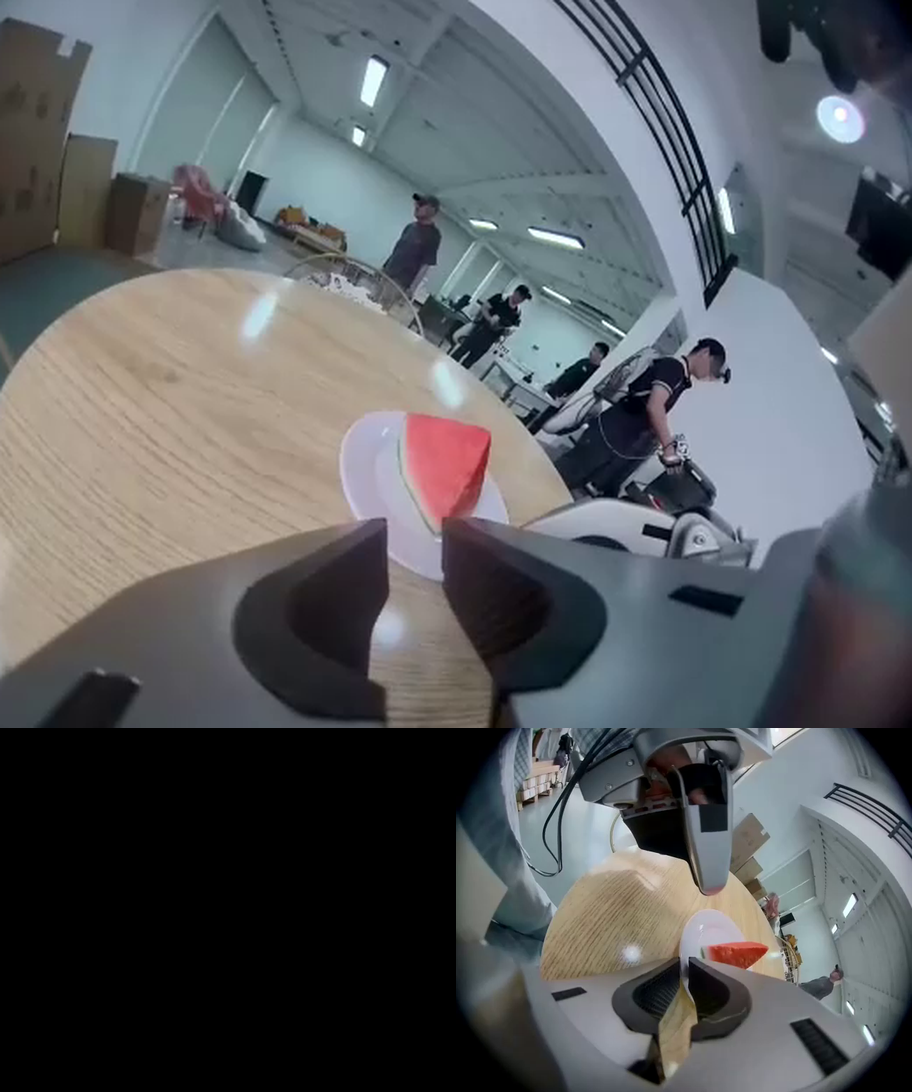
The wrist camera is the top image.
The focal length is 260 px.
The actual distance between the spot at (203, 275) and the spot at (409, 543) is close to 34.7 cm.
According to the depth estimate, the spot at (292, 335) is 24.3 cm from the camera.
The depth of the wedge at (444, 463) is 16.3 cm.
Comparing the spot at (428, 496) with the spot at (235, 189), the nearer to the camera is the spot at (428, 496).
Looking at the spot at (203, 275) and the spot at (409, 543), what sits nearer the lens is the spot at (409, 543).
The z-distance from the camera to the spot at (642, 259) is 296.5 cm.
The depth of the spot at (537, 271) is 577.3 cm.
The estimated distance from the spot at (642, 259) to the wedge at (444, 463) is 391.1 cm.
